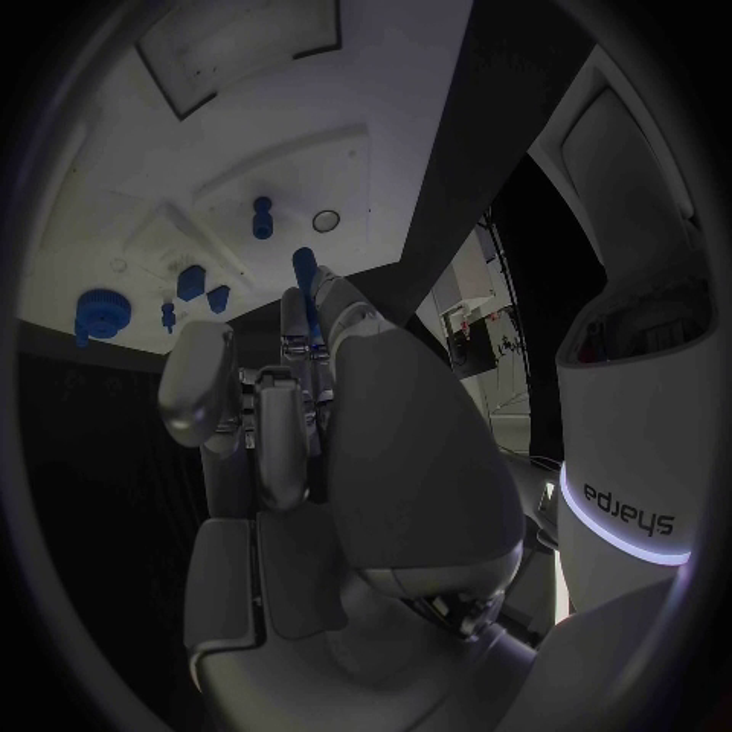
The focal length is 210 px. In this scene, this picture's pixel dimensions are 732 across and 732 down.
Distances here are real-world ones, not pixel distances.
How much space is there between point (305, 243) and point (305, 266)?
0.040 metres

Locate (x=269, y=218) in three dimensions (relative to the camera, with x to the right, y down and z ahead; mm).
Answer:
(-58, -74, 109)

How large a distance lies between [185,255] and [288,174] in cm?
9.9

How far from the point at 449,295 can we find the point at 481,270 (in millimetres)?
370

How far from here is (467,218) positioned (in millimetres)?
201

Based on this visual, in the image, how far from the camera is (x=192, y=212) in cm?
9.3

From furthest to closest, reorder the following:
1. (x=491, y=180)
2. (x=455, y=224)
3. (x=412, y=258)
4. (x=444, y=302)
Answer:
(x=444, y=302), (x=412, y=258), (x=455, y=224), (x=491, y=180)

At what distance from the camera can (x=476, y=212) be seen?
0.193 m

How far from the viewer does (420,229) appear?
20.4cm

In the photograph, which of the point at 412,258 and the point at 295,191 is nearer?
the point at 295,191

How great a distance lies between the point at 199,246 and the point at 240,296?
0.093 meters

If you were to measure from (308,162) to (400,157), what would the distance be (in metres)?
0.065

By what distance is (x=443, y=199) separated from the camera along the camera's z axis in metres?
0.164

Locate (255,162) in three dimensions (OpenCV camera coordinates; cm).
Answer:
(-5.9, -9.2, 8.5)

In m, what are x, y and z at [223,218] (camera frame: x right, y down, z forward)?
(-0.094, -0.081, 0.109)

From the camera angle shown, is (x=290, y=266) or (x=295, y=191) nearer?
(x=295, y=191)

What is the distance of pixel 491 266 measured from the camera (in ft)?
6.757

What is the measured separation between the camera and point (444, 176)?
13.7 cm

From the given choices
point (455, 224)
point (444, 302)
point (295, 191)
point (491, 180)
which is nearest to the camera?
point (295, 191)

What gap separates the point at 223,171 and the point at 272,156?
30 mm

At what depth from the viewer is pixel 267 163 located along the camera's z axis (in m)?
0.088

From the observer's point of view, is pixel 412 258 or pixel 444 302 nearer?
pixel 412 258

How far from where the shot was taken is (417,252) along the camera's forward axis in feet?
0.819
